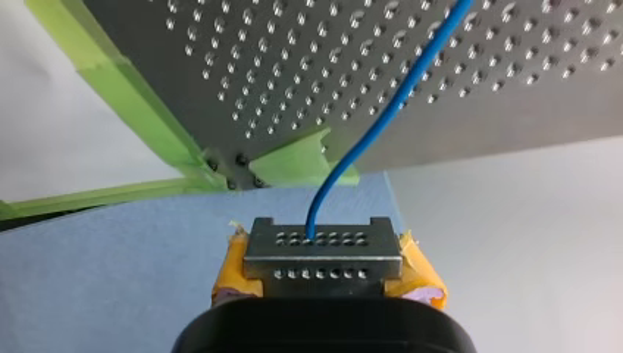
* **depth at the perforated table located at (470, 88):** 28.8 cm
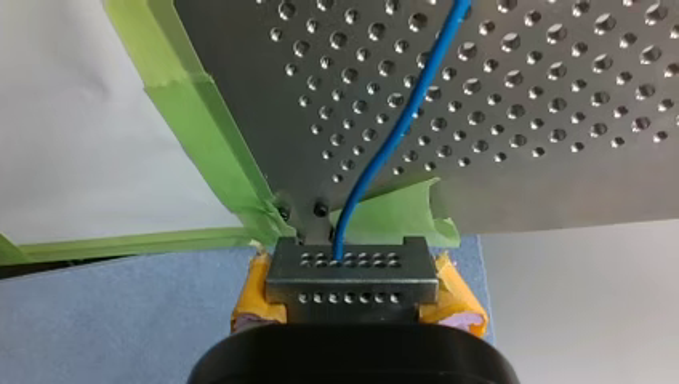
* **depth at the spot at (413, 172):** 30.2 cm
